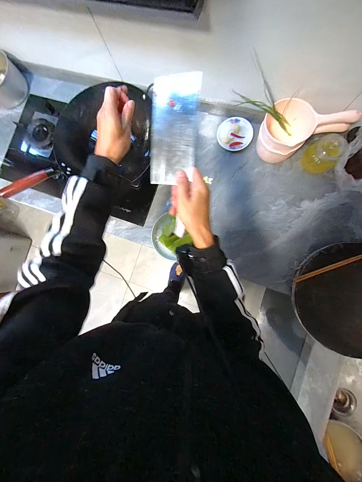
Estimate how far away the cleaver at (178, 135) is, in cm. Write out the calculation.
Edges: (177, 73), (172, 185)
Real size ≈ 22.0 cm
Apparent size = √((177 − 172)² + (185 − 73)²) = 112 px
Focal length ≈ 190 px
Distance from the camera = focal length × real size / apparent size = 190 × 22.0 / 112 = 37.3 cm
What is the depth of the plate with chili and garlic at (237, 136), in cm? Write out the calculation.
Edges: (216, 134), (253, 134)
Real size ≈ 14.1 cm
Apparent size = 253 − 216 = 37 px
Distance from the camera = focal length × real size / apparent size = 190 × 14.1 / 37 = 72.4 cm
